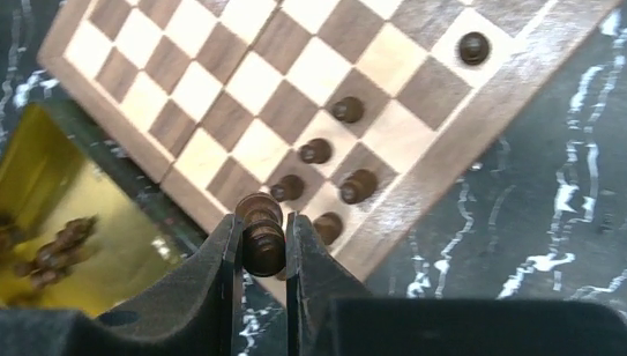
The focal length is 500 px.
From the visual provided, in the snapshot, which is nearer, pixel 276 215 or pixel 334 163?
pixel 276 215

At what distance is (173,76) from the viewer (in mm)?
326

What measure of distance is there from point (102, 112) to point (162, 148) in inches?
2.23

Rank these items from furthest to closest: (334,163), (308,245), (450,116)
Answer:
1. (334,163)
2. (450,116)
3. (308,245)

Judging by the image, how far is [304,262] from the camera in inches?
4.06

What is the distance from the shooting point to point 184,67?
323mm

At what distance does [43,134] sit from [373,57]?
0.836ft

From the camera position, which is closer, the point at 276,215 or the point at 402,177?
the point at 276,215

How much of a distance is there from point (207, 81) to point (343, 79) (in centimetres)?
9.1

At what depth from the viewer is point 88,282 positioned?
0.41 metres

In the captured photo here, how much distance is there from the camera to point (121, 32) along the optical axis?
1.103 feet

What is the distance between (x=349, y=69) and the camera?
0.942ft

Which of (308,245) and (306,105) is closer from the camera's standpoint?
(308,245)

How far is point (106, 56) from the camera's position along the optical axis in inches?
13.49

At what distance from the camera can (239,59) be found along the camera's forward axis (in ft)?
1.01

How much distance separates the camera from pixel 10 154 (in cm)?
35.9

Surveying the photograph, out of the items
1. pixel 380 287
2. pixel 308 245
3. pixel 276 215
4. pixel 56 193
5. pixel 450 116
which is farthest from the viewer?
pixel 56 193

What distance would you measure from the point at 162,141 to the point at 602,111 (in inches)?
10.42

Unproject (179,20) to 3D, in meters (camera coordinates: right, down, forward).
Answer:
(-0.087, -0.102, 0.320)

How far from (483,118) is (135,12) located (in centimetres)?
23.3

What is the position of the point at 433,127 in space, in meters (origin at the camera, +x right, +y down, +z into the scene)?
(0.065, -0.028, 0.276)

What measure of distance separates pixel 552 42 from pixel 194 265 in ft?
0.73

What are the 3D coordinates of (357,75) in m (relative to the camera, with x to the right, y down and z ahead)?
(0.025, -0.058, 0.286)
